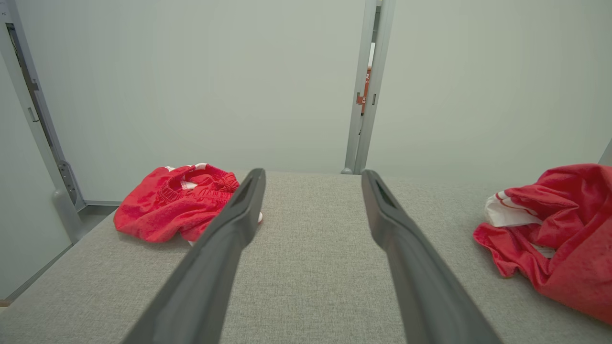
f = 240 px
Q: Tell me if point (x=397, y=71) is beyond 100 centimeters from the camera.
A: Nope
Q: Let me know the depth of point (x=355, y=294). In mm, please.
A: 238
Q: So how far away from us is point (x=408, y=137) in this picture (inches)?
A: 30.8
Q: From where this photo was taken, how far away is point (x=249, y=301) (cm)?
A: 22.7
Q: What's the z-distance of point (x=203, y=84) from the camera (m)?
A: 0.691
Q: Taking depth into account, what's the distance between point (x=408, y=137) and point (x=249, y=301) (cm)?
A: 72.2
